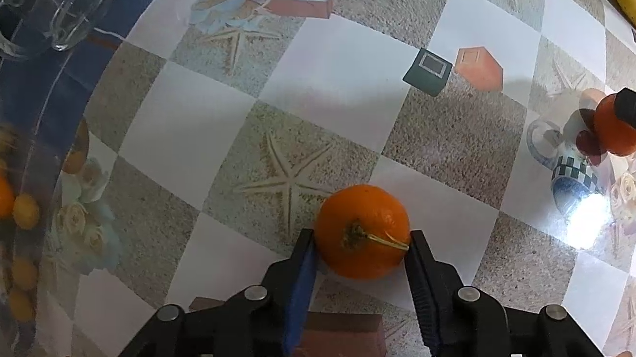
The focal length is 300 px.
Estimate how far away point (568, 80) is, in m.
0.154
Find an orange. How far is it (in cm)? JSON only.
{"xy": [362, 225], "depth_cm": 9.6}
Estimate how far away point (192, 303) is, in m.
0.116
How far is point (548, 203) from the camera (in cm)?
13.8
